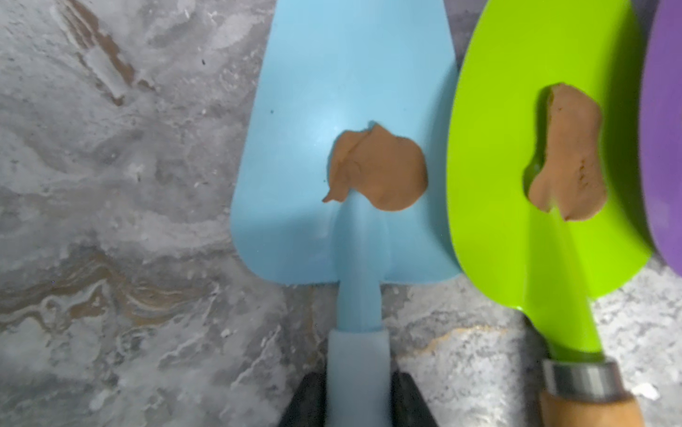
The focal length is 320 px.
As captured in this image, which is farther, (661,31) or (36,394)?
(36,394)

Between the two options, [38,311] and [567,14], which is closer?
[567,14]

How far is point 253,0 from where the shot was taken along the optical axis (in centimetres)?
10.6

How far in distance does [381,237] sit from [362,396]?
39mm

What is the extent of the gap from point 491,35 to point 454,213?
1.79 inches

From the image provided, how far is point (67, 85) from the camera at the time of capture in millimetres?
111

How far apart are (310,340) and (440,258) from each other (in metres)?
0.046

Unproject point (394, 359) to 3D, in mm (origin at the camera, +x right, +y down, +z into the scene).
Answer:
(17, 41, 94)

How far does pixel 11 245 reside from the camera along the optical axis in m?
0.110

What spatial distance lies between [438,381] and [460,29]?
0.341ft

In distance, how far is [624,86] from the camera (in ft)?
0.285

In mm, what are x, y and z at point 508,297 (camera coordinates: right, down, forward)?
(47, 22, 84)

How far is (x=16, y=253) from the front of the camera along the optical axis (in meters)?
0.110

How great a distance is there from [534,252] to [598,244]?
0.020 m

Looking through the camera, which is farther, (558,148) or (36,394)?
(36,394)

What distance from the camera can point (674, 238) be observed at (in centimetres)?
8.1

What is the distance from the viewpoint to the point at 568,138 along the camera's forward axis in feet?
0.280

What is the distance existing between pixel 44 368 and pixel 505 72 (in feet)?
0.533

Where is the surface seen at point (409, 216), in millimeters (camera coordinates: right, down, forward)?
(21, 1, 93)

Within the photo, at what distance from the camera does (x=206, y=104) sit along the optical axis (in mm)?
106

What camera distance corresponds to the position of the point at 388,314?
0.312 ft
